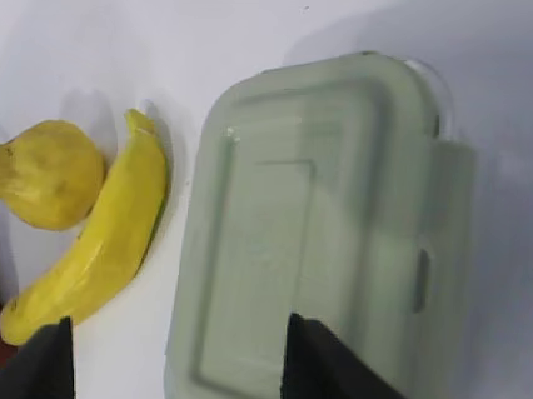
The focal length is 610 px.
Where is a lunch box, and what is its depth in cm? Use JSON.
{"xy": [315, 269], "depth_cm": 19.7}
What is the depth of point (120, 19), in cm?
43.4
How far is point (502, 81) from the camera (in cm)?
22.6
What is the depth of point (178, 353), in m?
0.241
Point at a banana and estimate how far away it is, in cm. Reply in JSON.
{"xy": [98, 245], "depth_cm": 34.5}
